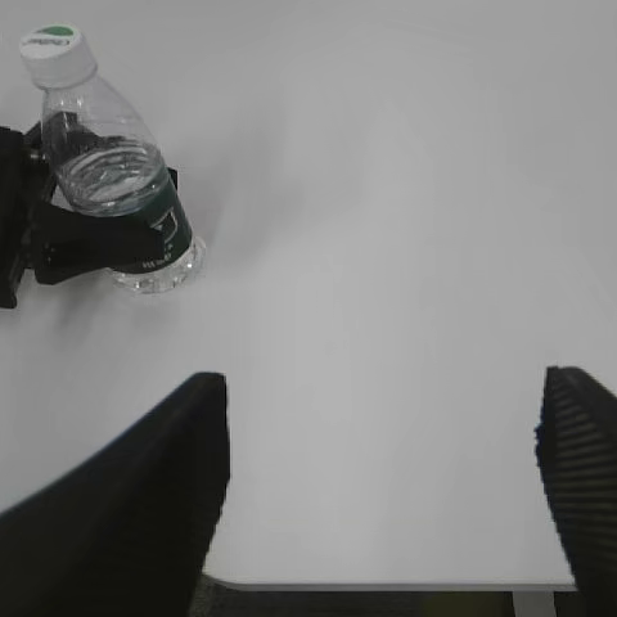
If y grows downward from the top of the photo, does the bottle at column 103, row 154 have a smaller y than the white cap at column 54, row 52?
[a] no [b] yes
a
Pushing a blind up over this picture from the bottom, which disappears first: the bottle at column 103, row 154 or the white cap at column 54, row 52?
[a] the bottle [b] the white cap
a
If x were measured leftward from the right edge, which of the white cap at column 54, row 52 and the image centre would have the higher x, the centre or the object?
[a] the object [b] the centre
a
